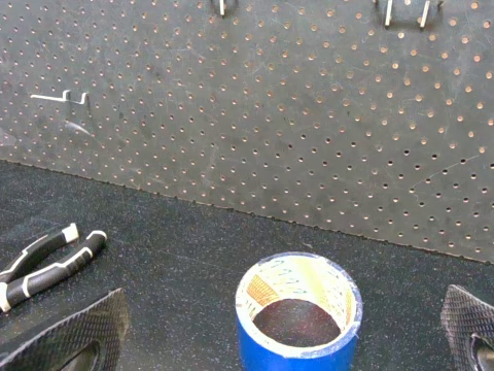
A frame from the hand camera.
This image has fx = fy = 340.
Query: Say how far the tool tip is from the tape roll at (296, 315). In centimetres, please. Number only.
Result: 19.8
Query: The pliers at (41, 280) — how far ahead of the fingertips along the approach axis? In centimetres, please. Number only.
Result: 13.9
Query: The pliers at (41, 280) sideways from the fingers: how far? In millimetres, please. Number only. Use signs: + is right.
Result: -213
